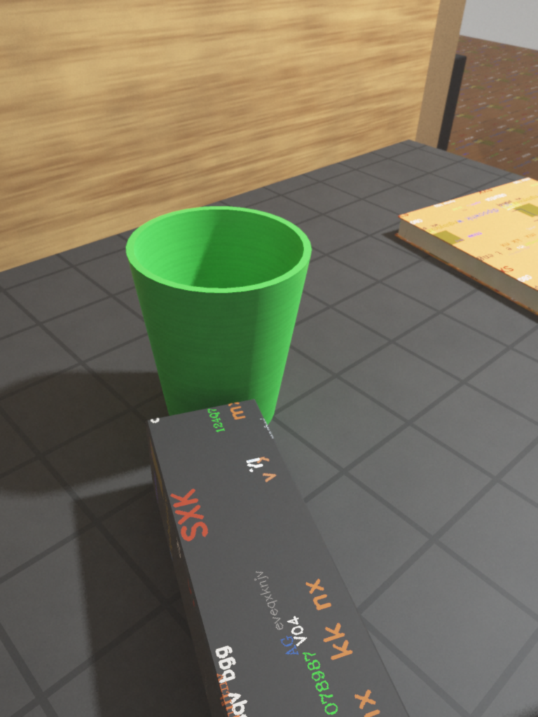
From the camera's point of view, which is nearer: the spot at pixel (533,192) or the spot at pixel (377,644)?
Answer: The spot at pixel (377,644).
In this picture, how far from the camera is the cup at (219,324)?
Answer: 9.3 inches.
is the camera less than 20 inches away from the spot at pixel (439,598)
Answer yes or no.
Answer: Yes.
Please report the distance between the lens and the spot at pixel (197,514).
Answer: 8.2 inches.
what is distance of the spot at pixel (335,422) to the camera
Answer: 12.0 inches.
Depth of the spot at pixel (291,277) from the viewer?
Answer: 9.4 inches.
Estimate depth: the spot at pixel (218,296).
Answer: 9.0 inches.
